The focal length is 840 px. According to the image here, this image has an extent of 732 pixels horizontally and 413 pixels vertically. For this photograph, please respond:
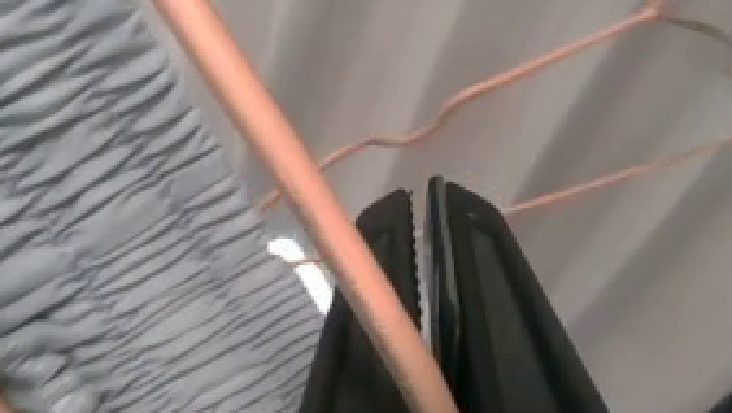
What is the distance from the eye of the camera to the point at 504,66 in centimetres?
113.3

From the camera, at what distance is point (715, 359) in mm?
1238

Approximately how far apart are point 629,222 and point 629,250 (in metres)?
0.048

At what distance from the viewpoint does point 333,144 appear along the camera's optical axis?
4.613 feet

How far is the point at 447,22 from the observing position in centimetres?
117.1

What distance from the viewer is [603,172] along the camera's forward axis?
1.171m

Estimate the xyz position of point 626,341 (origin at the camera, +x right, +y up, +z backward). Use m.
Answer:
(0.402, -0.210, -1.303)

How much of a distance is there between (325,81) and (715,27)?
0.588 m

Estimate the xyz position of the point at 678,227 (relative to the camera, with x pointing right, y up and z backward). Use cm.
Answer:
(42.4, -2.9, -115.1)

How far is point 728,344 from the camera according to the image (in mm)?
1215

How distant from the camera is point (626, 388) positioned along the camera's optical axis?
4.430 ft

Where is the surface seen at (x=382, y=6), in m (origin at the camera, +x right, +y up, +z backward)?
(0.021, 0.289, -1.228)

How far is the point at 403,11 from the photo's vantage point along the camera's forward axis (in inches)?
47.72

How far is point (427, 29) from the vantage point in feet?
3.938

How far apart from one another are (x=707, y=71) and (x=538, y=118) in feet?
0.765
